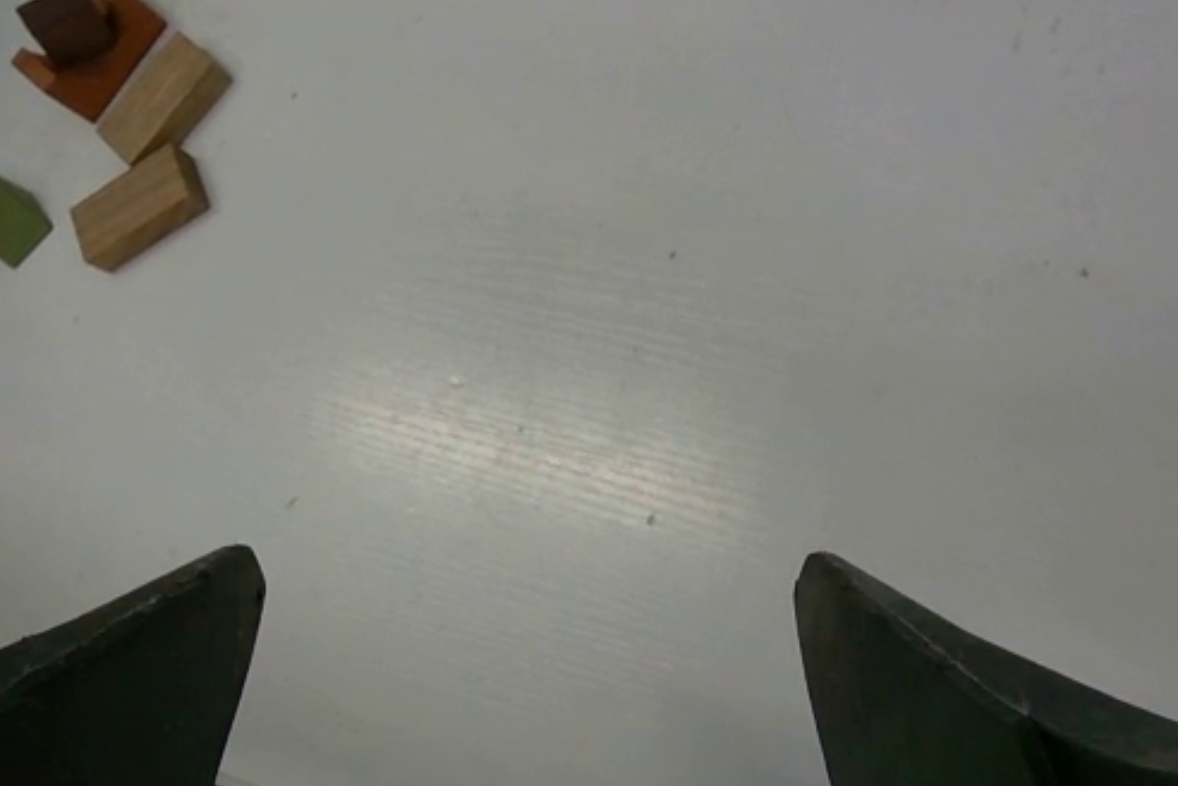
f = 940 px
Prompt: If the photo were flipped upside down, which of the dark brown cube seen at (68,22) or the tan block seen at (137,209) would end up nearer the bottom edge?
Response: the dark brown cube

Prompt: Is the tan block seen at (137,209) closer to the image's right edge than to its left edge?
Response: no

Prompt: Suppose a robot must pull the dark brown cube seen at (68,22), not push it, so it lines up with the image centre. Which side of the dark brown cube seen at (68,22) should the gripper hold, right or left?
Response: right

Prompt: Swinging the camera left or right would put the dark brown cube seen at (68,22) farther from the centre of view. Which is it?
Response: right

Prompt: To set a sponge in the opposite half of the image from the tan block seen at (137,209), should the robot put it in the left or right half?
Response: right

